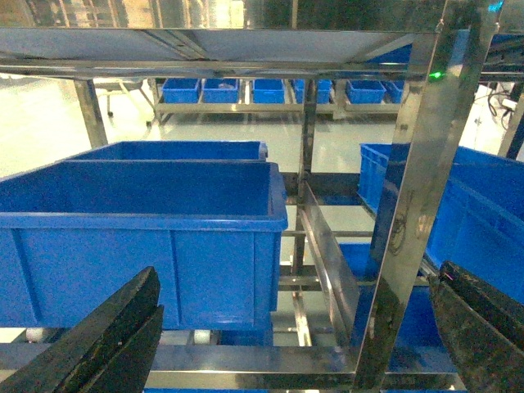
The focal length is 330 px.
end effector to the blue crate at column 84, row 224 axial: 24.4cm.
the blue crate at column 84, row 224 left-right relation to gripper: Left.
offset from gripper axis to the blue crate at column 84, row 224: 22.1cm left; 14.6cm down.
